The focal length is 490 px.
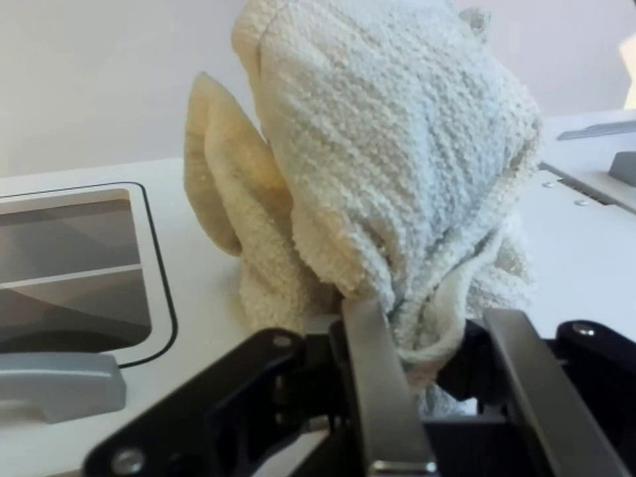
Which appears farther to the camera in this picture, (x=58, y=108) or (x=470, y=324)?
(x=58, y=108)

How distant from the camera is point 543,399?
0.094 metres

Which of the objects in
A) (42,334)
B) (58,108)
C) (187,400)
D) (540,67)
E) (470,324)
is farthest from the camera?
(540,67)

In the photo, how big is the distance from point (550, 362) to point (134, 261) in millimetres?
238

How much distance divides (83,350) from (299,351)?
146 mm

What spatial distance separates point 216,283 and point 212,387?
161 mm

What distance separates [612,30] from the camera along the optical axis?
0.527m

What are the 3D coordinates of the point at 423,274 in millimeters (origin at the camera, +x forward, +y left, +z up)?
(136, -29, -10)

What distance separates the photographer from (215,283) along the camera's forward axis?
25.2 centimetres

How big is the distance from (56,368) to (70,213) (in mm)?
205

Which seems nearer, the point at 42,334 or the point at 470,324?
the point at 470,324

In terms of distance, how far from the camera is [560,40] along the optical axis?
513 millimetres

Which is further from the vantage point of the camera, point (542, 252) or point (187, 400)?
point (542, 252)

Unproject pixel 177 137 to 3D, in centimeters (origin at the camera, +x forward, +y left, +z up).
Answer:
(44.0, 12.9, 9.3)

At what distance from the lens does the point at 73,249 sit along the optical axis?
299 mm

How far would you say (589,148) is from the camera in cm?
42.8

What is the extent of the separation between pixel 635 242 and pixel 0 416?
0.330 meters

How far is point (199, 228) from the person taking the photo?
1.007 ft

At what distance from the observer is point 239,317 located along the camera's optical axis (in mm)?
229

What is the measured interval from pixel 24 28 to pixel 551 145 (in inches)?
17.54

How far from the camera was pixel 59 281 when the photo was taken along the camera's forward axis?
267 millimetres

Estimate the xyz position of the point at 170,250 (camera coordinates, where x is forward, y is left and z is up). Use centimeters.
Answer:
(28.1, 8.7, -0.7)

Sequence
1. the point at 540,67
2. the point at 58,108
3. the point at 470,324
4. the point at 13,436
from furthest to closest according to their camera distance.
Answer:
the point at 540,67
the point at 58,108
the point at 13,436
the point at 470,324
